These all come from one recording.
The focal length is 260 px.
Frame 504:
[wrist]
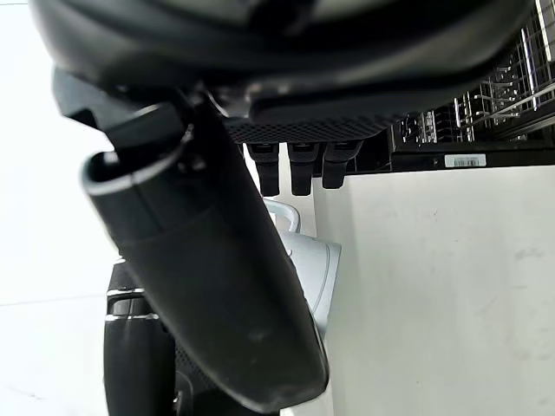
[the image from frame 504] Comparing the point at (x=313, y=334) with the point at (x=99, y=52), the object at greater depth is the point at (x=313, y=334).
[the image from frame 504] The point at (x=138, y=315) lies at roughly 128 millimeters from the camera.
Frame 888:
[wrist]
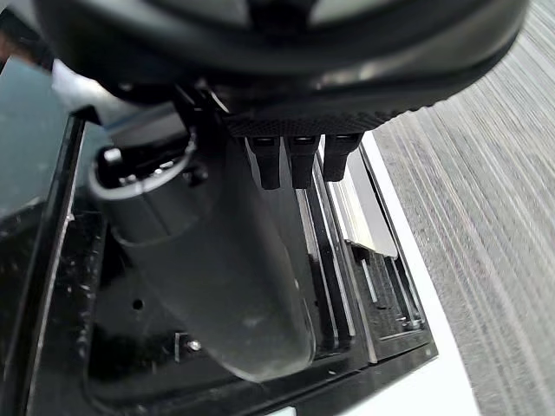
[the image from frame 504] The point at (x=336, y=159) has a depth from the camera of 135 millimeters.
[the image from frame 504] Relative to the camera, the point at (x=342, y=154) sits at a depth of 125 millimeters.
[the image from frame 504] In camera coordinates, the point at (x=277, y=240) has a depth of 68 millimeters.
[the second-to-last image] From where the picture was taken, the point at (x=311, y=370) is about 82 millimeters away.
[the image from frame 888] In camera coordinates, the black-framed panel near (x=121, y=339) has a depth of 109 millimeters.
